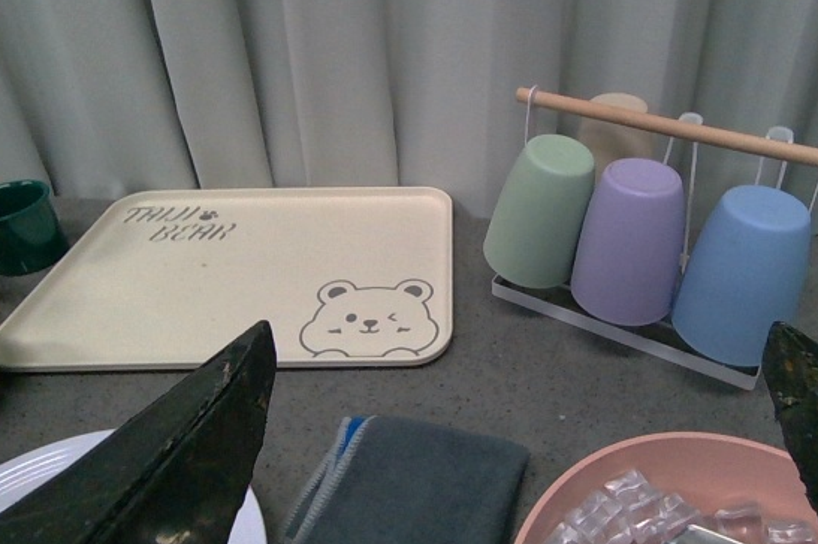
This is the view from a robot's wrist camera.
Can you confirm the plate near column 9, row 484 lies to the right of the end effector? Return a boolean.
False
How long is a straight line from the fingertips to the cup rack near column 685, row 124?
41.0 cm.
How deep is the plate near column 9, row 484 relative to the fingertips, in the gripper's pointing direction?
14.4 cm.
